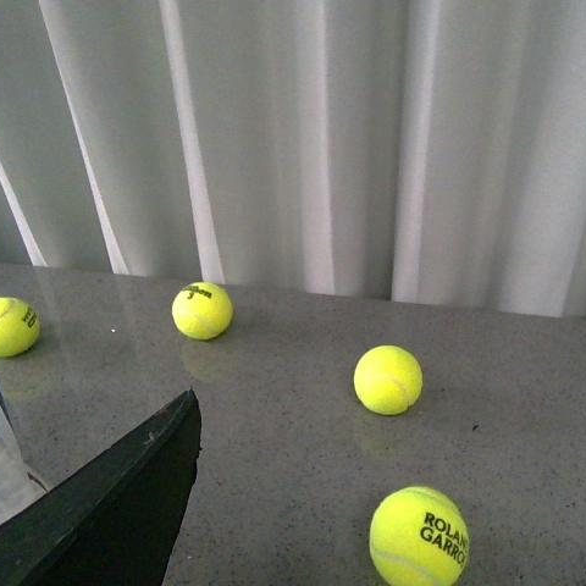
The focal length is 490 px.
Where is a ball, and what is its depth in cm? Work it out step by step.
Position in the image: (418, 535)
Edges: (369, 535), (468, 535)
Size in pixels = 468 - 369 = 99 px
Actual size: about 6.4 cm
Distance from the camera = focal length * actual size / size in pixels = 490 * 6.4 / 99 = 31.7 cm
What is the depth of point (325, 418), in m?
0.477
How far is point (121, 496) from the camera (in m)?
0.071
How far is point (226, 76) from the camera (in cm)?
55.9
